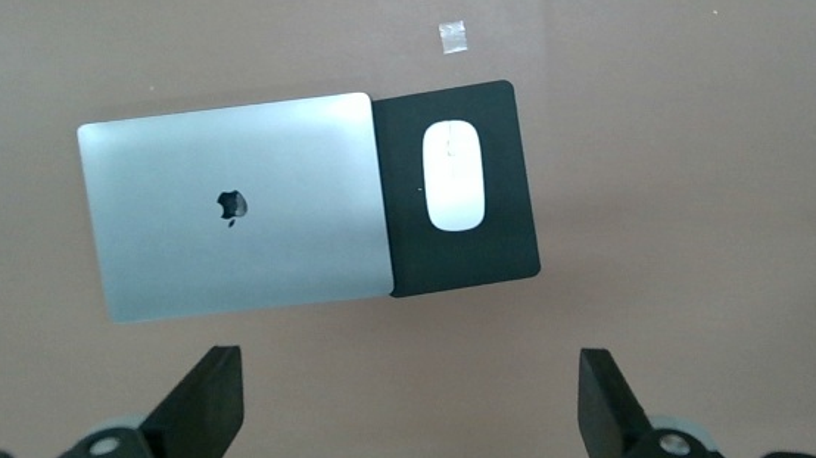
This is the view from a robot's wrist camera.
Measured along the approach axis, the fingertips are short of the mouse by 42 cm.
Relative to the end effector, the mouse falls on the right.
